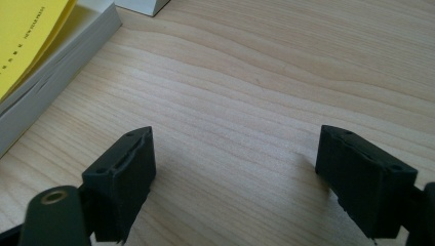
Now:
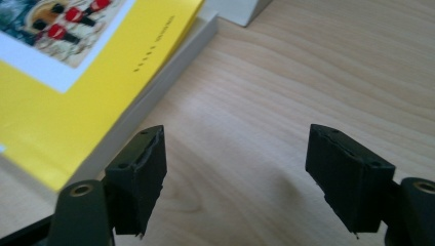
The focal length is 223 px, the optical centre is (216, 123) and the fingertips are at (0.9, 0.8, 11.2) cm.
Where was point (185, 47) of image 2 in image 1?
[70, 42]
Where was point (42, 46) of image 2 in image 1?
out of view
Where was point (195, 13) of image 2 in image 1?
[73, 1]
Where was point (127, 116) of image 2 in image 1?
out of view
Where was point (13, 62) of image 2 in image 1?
out of view
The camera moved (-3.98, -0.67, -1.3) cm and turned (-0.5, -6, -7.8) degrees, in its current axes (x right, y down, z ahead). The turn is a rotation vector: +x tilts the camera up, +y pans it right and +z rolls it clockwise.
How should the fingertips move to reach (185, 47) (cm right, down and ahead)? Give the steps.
Same point in image 1: (70, 42)
Lens distortion: small
Corrected for the turn = (70, 42) rotated by (0.5, 6, 7.8) degrees = (112, 28)
Parallax in x = 112 - 185 = -73 px
Pixels from centre = 112 - 216 = -104 px
Depth = (focal length * move right - pixels from centre * move ahead) / parallax = (223 * (-3.98) - (-104) * (-1.3)) / (-73) = (-887.54 - 135.2) / (-73) = -1022.74 / (-73) = 14.0 cm
Right of the camera = (x - centre x) * depth / focal length = (185 - 216) * 14.0 / 223 = -1.9 cm
Down from the camera = (y - centre y) * depth / focal length = (47 - 123) * 14.0 / 223 = -4.8 cm
Offset = (right, down, depth) - fingertips = (-1.9, -4.8, 14.0) - (0.9, 0.8, 11.2) = (-2.8, -5.6, 2.8) cm
Between the fingers? no
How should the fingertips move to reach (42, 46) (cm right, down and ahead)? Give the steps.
Same point in image 1: out of view, so can't triangulate
Depth ≈ 13.7 cm
Right of the camera = (x - centre x) * depth / focal length = (42 - 216) * 13.7 / 223 = -10.7 cm
Down from the camera = (y - centre y) * depth / focal length = (46 - 123) * 13.7 / 223 = -4.7 cm
Offset = (right, down, depth) - fingertips = (-10.7, -4.7, 13.7) - (0.9, 0.8, 11.2) = (-11.6, -5.5, 2.5) cm
Between the fingers? no
